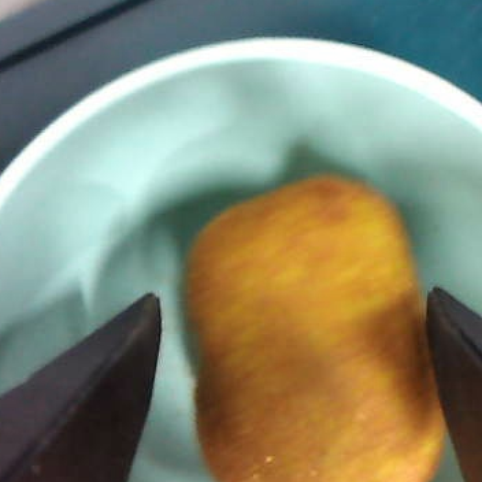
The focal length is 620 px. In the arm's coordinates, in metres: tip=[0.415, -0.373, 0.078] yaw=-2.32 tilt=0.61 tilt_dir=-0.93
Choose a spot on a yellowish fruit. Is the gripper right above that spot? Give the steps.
Yellowish fruit: at (311, 330)
Going straight down, the gripper lands at: (301, 309)
Gap right in the picture ≈ 0.001 m
Gap up in the picture ≈ -0.004 m
Picture right, in the arm's axes = (cos(yaw), sin(yaw)) = (cos(-2.32), sin(-2.32)) = (-0.681, -0.732)
Picture up, in the arm's axes = (-sin(yaw), cos(yaw)) = (0.732, -0.681)
Move = gap right · picture right + gap up · picture up = 0.001 · (-0.681, -0.732) + (-0.004) · (0.732, -0.681) = (-0.004, 0.002) m
Goal = tip + move = (0.415, -0.373) + (-0.004, 0.002) = (0.411, -0.371) m
Distance to move = √((-0.004)² + 0.002²) = 0.004 m
Lined up (within 0.02 m)? 0.004 < 0.02, so yes
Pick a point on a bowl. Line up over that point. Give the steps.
Bowl: at (259, 125)
Going straight down, the gripper lands at: (301, 309)
Gap right in the picture ≈ -0.008 m
Gap up in the picture ≈ 0.043 m
Picture right, in the arm's axes = (cos(yaw), sin(yaw)) = (cos(-2.32), sin(-2.32)) = (-0.681, -0.732)
Picture up, in the arm's axes = (-sin(yaw), cos(yaw)) = (0.732, -0.681)
Move = gap right · picture right + gap up · picture up = -0.008 · (-0.681, -0.732) + 0.043 · (0.732, -0.681) = (0.037, -0.023) m
Goal = tip + move = (0.415, -0.373) + (0.037, -0.023) = (0.452, -0.396) m
Distance to move = √(0.037² + (-0.023)²) = 0.044 m
Lined up already (within 0.02 m)? 0.044 ≥ 0.02, so no
